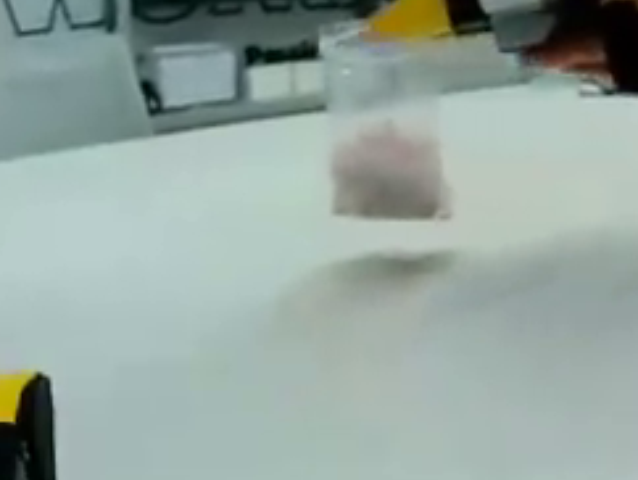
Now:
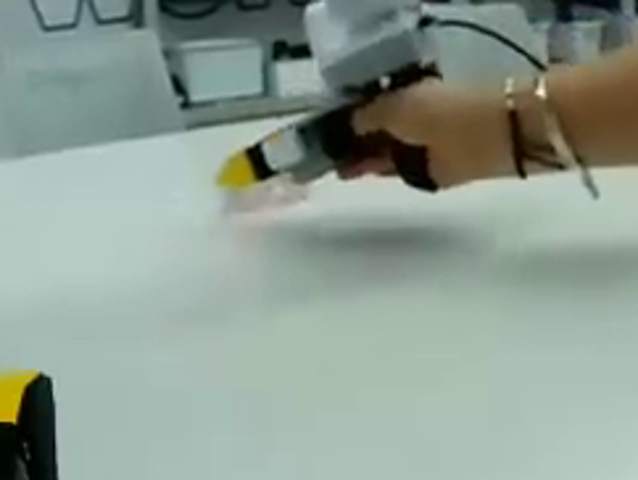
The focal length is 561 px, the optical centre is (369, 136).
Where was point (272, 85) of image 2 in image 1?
[246, 90]
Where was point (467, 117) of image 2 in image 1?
moved
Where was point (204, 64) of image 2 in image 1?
[176, 69]
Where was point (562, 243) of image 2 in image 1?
[539, 248]
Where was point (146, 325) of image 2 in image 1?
[119, 334]
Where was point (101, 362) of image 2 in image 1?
[74, 372]
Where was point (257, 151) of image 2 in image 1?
moved
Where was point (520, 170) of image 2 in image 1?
moved
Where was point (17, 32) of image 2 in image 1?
out of view
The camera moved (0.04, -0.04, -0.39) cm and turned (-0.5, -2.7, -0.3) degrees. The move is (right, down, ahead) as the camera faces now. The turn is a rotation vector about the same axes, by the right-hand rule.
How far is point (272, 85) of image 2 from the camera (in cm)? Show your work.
Same point in image 1: (246, 90)
Lens distortion: small
Corrected for the turn = (246, 90) rotated by (0.5, 2.7, 0.3) degrees = (274, 85)
Parallax in x = 274 - 272 = 2 px, too small to triangulate
Estimated depth: about 274.9 cm
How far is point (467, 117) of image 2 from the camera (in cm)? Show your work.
Same point in image 1: it moved, so can't triangulate
Estimated depth: about 31.8 cm
